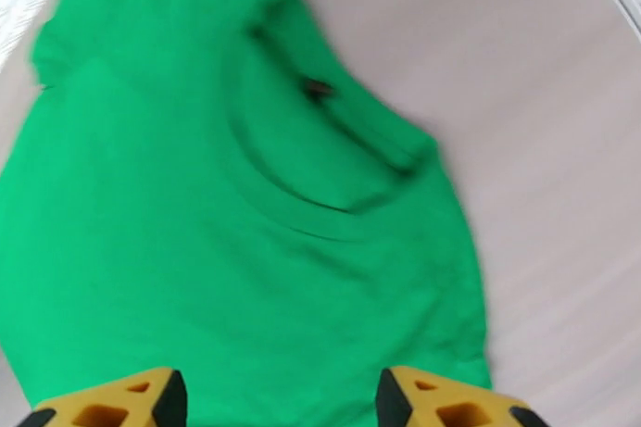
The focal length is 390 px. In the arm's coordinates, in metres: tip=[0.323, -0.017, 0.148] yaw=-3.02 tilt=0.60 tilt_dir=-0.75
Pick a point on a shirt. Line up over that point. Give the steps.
Shirt: at (225, 225)
Where the gripper would land: (390, 274)
Error right in the picture ≈ -0.108 m
Error up in the picture ≈ 0.024 m
Picture right, in the arm's axes = (cos(yaw), sin(yaw)) = (cos(-3.02), sin(-3.02)) = (-0.993, -0.121)
Picture up, in the arm's axes = (-sin(yaw), cos(yaw)) = (0.121, -0.993)
Move = error right × picture right + error up × picture up = -0.108 × (-0.993, -0.121) + 0.024 × (0.121, -0.993) = (0.110, -0.011) m
Target = tip + move = (0.323, -0.017) + (0.110, -0.011) = (0.433, -0.028) m
Length of the move = √(0.110² + (-0.011)²) = 0.111 m
Already lined up (within 0.02 m)? 0.111 ≥ 0.02, so no
